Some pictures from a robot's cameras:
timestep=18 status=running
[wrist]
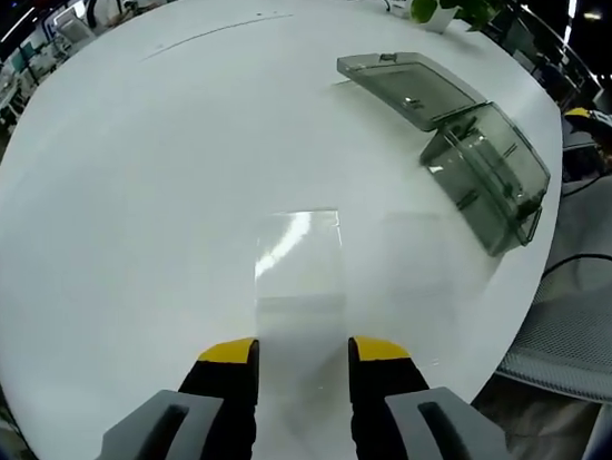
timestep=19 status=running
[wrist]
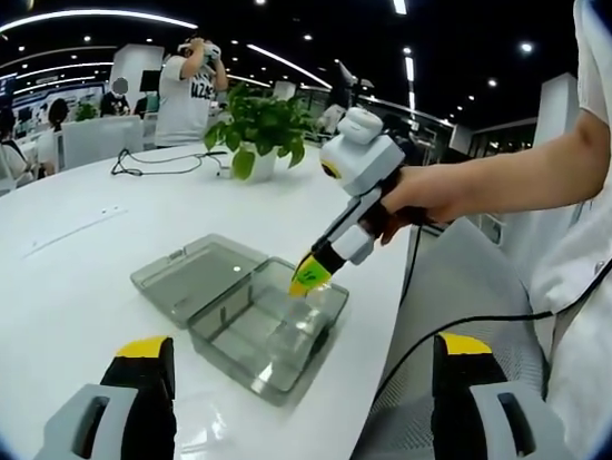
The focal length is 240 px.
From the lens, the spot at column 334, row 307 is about 28.5 cm away.
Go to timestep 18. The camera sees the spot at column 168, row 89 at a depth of 19.4 cm.
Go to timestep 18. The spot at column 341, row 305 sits 13.4 cm from the camera.
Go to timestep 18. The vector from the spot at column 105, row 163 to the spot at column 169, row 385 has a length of 19.8 cm.
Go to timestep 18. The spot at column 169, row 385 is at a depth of 10.2 cm.
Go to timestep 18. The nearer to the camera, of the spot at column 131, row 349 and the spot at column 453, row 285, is the spot at column 131, row 349.
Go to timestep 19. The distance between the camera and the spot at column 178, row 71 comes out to 84.8 cm.
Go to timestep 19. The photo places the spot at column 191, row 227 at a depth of 41.7 cm.
